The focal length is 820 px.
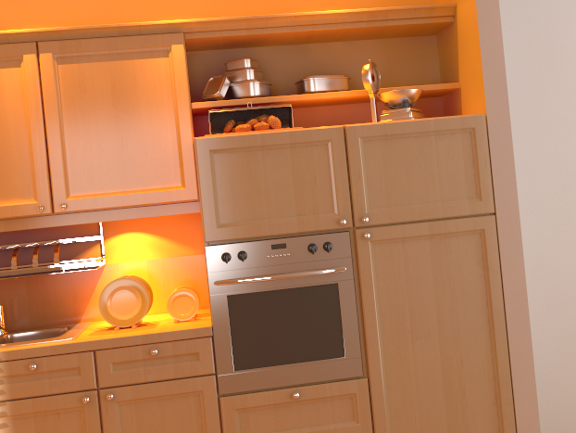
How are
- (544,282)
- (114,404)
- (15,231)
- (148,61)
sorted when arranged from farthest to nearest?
(544,282)
(15,231)
(148,61)
(114,404)

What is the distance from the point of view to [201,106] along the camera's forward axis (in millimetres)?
3530

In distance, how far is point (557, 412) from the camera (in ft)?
13.1

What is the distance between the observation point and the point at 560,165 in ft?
13.1

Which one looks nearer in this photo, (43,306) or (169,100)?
(169,100)

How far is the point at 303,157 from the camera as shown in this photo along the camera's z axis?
3.28 m

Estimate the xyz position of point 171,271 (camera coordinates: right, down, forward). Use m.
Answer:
(-0.53, 0.25, 3.82)

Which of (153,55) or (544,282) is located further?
(544,282)

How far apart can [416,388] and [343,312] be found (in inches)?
17.2

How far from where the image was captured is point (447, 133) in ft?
10.9

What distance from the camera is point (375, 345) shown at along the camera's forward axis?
3308 mm

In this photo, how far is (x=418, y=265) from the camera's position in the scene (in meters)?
3.33

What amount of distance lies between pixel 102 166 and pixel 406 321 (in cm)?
141

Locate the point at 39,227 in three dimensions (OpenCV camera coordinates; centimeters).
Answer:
(-103, 4, 347)

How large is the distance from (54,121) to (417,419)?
1925 mm

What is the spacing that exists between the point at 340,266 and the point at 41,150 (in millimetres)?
1319

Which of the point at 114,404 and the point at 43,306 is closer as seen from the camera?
the point at 114,404

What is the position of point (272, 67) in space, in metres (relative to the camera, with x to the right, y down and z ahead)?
(-0.07, -0.70, 3.86)

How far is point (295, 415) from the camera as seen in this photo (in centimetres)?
329

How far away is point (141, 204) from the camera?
3479mm

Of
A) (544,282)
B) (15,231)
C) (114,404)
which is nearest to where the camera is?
(114,404)

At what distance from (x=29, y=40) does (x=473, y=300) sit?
213 centimetres

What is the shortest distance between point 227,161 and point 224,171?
0.04 metres
